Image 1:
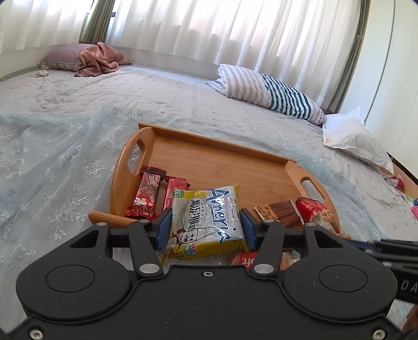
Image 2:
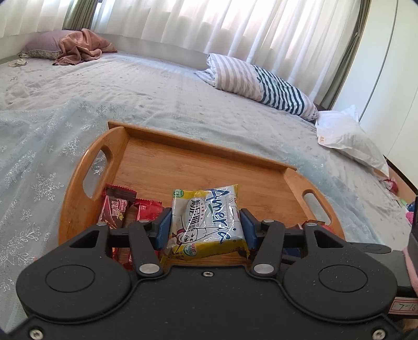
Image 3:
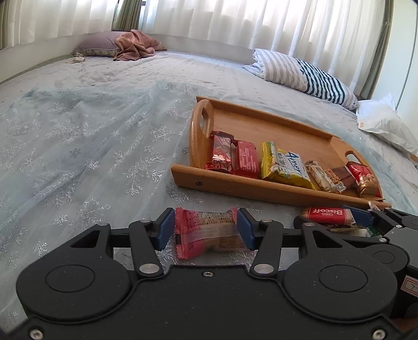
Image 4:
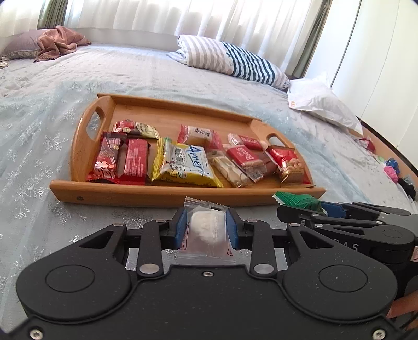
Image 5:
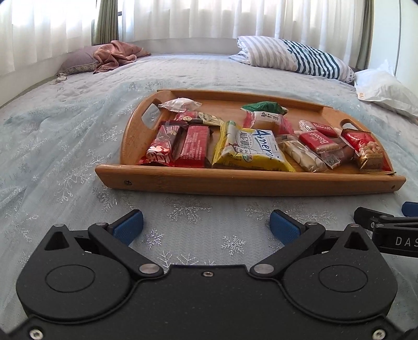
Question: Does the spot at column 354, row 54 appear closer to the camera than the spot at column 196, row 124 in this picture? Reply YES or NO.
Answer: NO

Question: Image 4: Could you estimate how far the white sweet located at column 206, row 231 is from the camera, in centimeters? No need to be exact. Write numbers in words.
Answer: Fourteen centimetres

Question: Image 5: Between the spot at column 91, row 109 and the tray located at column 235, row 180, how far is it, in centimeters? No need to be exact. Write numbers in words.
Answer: Twenty-seven centimetres

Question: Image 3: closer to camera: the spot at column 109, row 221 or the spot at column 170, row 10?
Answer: The spot at column 109, row 221

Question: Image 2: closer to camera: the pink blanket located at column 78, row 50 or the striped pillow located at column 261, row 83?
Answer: The pink blanket

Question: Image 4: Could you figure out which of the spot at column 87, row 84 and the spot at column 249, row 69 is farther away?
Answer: The spot at column 249, row 69

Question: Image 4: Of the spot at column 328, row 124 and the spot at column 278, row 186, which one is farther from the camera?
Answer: The spot at column 328, row 124

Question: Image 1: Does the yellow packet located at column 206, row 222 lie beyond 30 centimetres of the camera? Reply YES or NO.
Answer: NO

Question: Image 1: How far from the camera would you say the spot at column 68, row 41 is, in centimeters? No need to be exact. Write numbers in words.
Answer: Eighty-five centimetres

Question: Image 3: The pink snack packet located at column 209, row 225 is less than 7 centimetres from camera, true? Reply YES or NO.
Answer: NO

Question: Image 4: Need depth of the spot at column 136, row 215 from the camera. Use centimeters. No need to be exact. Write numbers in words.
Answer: Eighteen centimetres

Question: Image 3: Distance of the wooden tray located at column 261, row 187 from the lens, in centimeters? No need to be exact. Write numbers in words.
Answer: Twenty-one centimetres

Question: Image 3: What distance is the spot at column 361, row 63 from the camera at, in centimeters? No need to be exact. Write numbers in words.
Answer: One hundred twenty-seven centimetres

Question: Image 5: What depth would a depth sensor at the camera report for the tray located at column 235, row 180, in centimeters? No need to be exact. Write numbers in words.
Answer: Sixteen centimetres

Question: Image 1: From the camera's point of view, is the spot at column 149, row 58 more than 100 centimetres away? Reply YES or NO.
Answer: YES

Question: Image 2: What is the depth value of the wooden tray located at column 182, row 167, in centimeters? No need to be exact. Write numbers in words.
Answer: Twenty-nine centimetres

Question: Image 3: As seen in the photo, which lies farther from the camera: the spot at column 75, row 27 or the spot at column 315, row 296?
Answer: The spot at column 75, row 27

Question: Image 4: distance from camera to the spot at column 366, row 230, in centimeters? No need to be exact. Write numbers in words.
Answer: Ten centimetres

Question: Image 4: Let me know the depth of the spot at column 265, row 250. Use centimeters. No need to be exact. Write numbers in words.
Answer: Seven centimetres

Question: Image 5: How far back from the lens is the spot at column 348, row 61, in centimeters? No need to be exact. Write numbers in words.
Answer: One hundred twenty-eight centimetres

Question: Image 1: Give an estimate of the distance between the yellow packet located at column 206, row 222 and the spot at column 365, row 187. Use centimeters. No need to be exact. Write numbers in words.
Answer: Seventy-six centimetres

